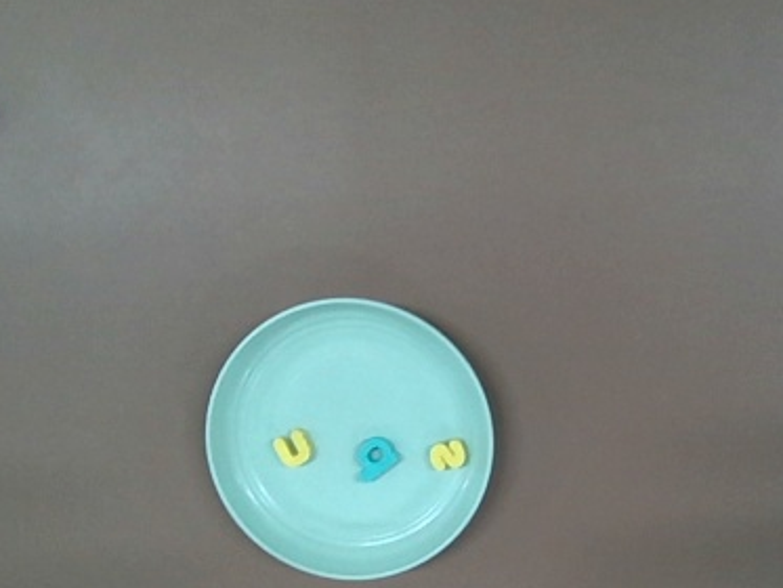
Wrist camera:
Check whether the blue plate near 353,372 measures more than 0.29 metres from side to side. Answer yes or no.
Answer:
No
